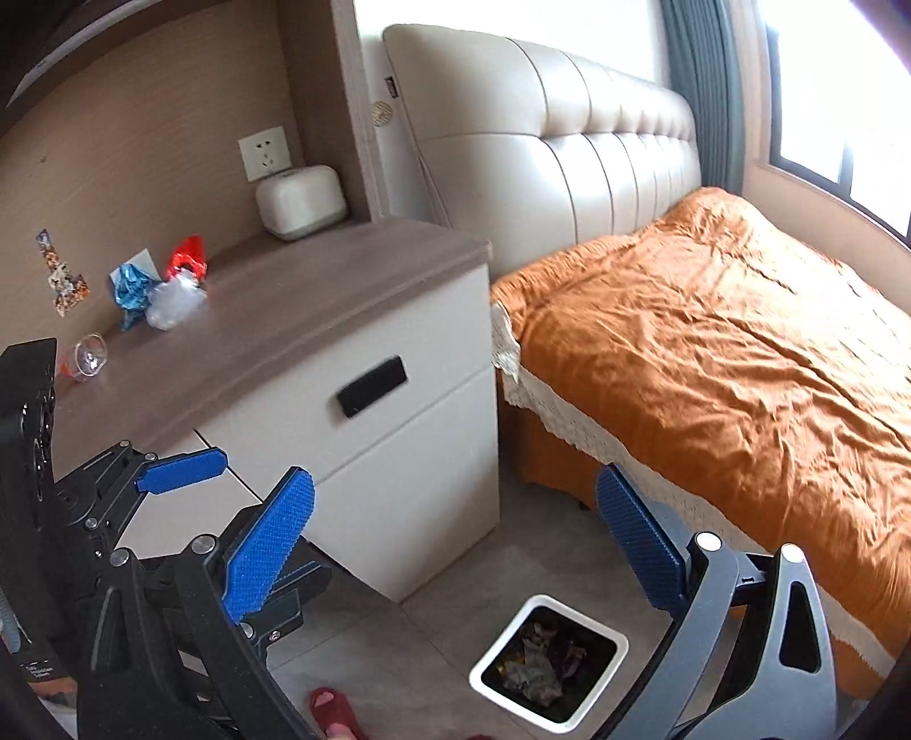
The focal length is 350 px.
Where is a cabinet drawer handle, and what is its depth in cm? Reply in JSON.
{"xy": [372, 393], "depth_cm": 33.3}
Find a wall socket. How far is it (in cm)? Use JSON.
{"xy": [262, 152], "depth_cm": 44.5}
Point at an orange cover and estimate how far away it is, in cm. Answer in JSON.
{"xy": [712, 353], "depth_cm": 54.7}
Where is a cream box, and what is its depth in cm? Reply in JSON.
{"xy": [300, 201], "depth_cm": 40.4}
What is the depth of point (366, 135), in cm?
36.4
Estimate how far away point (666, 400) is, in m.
0.495
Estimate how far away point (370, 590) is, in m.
0.770
